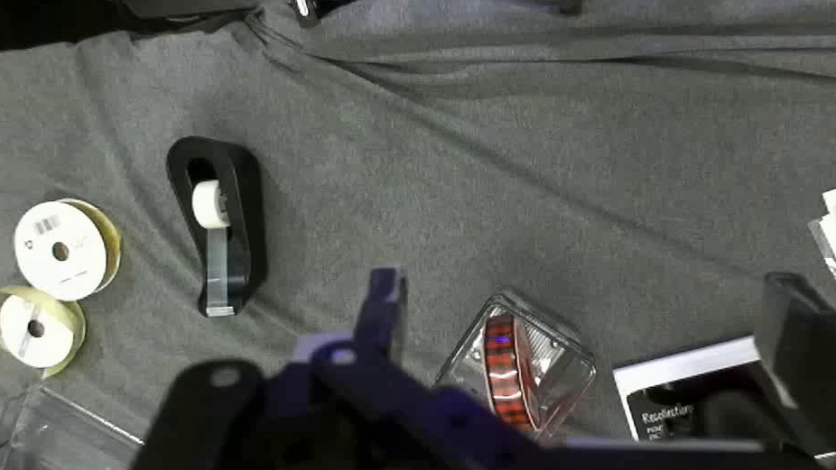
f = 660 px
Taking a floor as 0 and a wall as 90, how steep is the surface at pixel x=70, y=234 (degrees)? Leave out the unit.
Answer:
1
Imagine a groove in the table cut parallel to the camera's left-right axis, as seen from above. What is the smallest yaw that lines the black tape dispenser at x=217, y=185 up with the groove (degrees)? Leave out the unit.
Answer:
80
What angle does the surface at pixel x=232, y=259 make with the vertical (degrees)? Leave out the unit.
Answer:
65
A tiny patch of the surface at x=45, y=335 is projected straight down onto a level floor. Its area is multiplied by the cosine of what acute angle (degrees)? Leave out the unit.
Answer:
3
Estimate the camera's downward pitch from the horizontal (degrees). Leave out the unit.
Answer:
73
